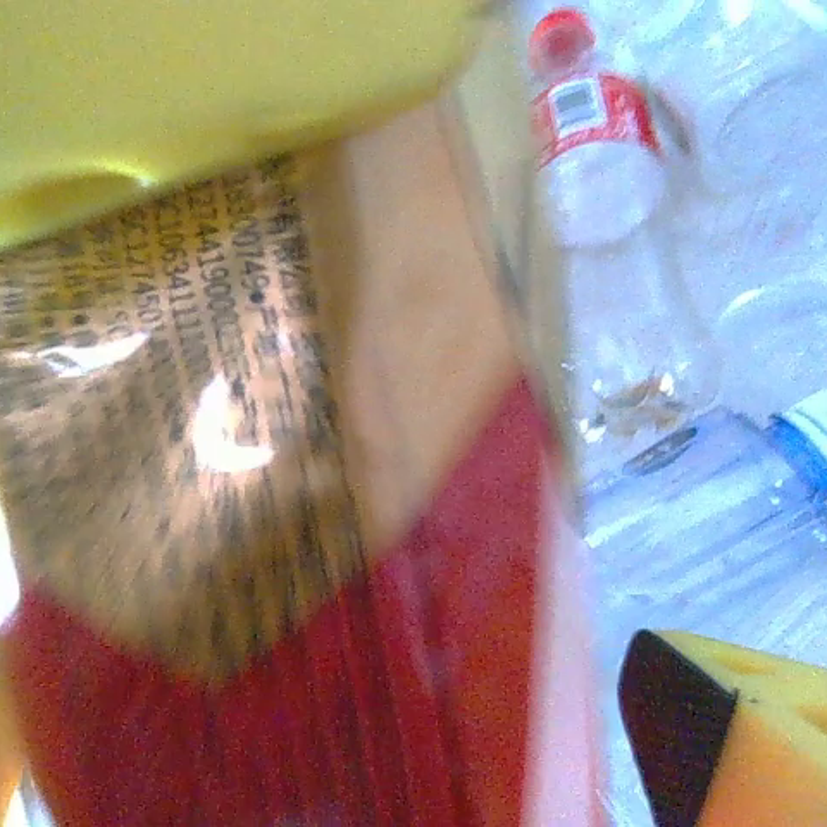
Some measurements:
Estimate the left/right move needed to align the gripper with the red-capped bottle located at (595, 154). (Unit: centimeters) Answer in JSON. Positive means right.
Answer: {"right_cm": 11.3}
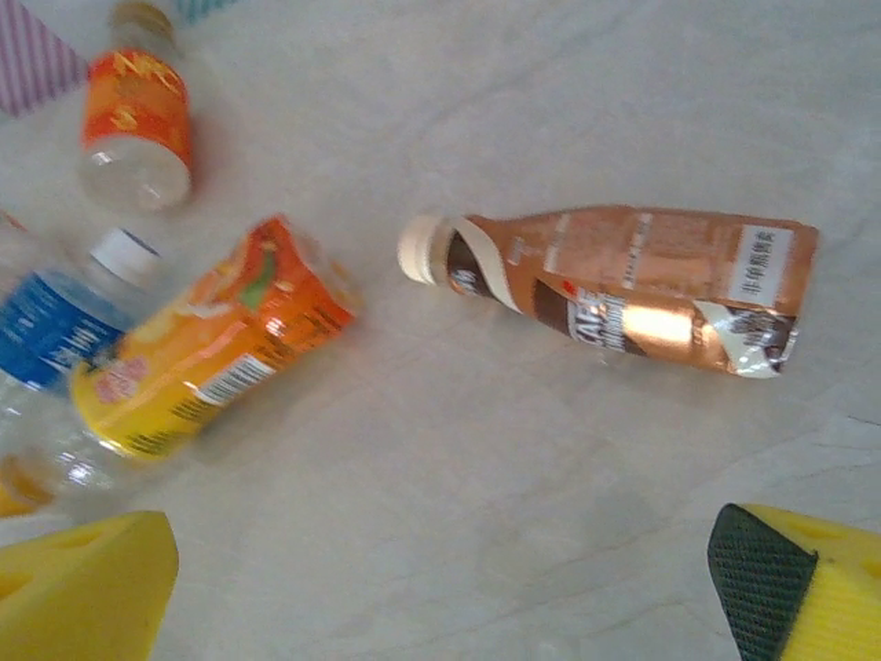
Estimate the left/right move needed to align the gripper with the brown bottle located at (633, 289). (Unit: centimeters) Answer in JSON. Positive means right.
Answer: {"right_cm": 6.9}
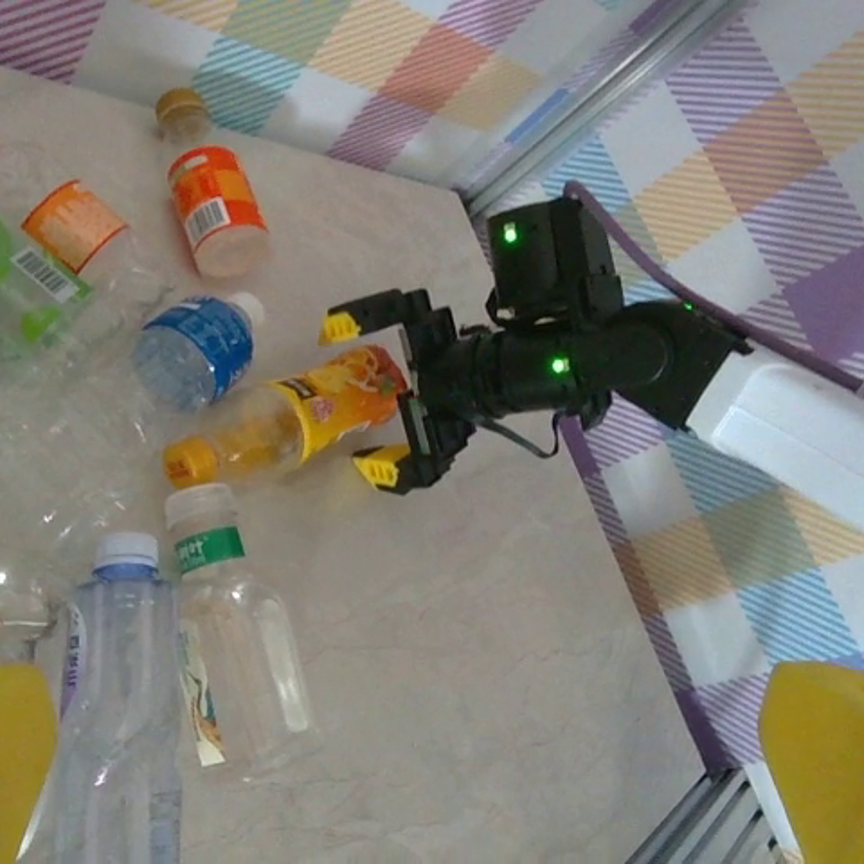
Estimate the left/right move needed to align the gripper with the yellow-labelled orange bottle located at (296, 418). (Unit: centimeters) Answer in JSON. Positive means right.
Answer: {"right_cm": -6.8}
